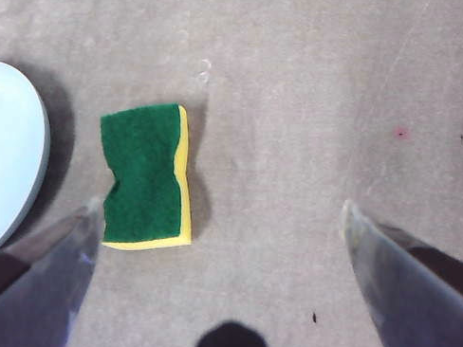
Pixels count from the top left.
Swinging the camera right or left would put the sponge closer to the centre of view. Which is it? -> Left
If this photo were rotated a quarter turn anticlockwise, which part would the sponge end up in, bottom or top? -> Bottom
